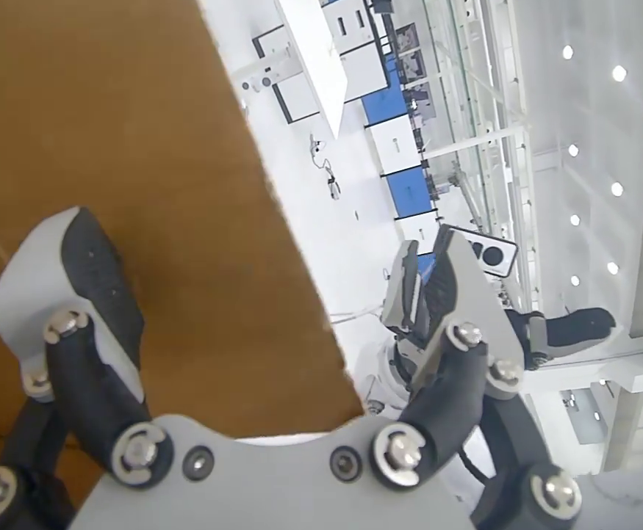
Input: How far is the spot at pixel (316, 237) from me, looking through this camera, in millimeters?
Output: 3155 mm.
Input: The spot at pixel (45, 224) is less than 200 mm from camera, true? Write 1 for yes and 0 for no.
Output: 1
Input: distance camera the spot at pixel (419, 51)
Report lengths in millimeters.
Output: Maybe 5887 mm.
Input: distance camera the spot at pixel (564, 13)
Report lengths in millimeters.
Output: Close to 5119 mm.
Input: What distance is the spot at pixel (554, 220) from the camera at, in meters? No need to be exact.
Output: About 6.77 m.
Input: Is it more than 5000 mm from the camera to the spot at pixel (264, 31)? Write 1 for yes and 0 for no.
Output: 0
